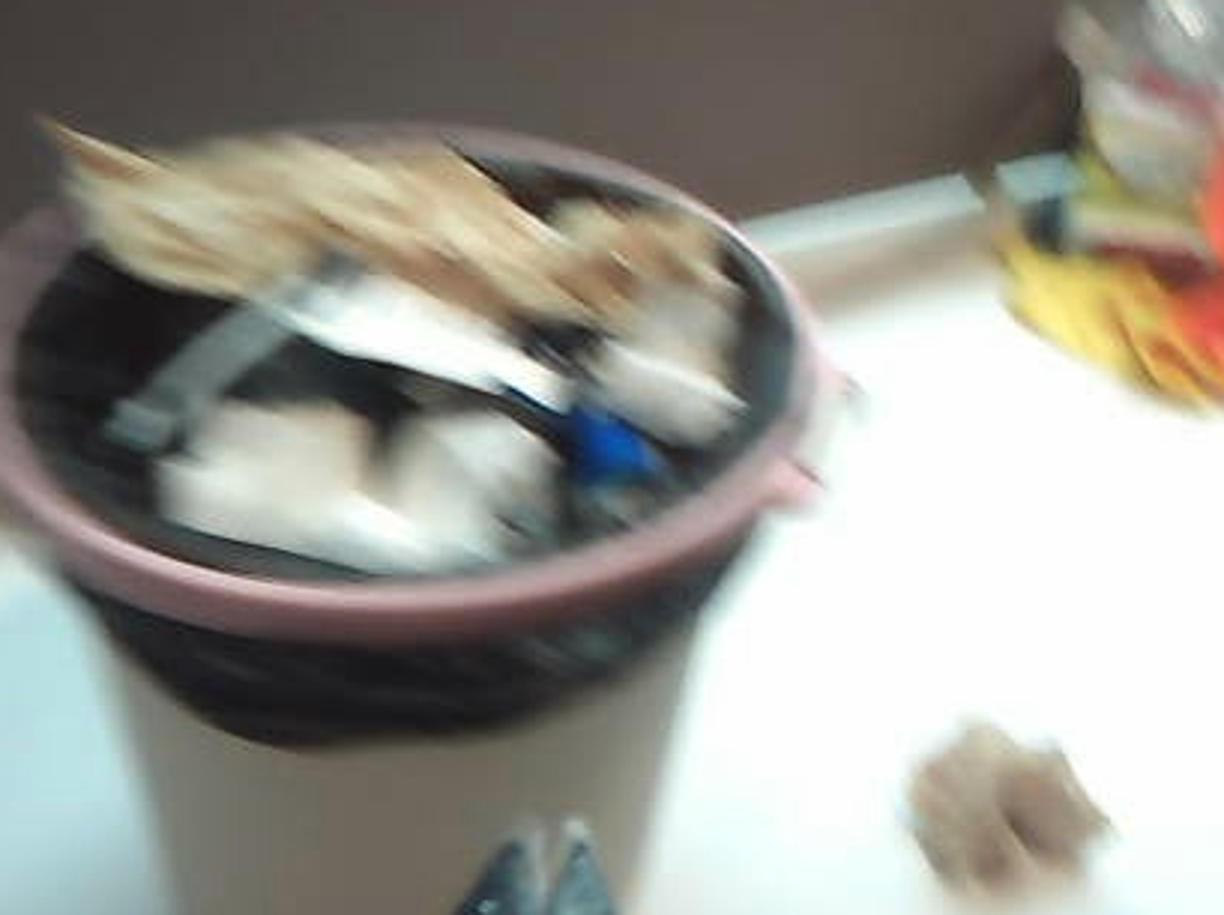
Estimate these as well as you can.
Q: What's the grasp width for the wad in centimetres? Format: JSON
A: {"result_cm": 7.6}
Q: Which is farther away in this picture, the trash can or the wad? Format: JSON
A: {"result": "wad"}
